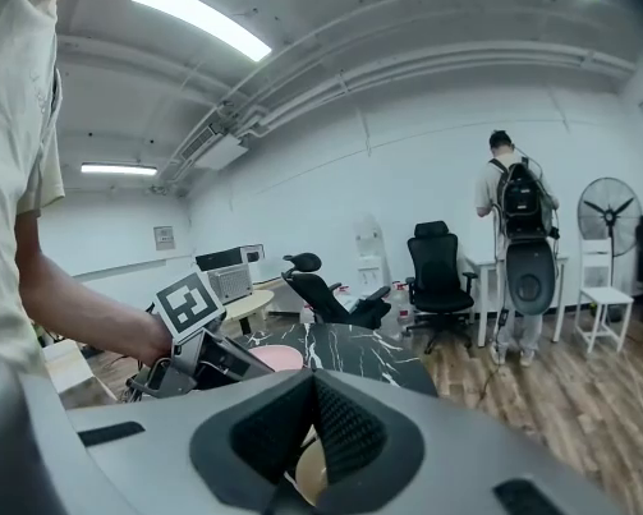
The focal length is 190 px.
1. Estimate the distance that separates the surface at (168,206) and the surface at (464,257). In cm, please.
Approximately 547.8cm
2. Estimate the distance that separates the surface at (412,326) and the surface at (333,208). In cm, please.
Approximately 164.0cm
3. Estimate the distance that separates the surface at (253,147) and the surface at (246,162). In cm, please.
Approximately 29.2cm
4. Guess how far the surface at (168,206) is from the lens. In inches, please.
Approximately 145.3in
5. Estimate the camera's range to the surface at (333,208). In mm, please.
Approximately 2400mm
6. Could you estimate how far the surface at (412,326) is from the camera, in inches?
Approximately 71.6in
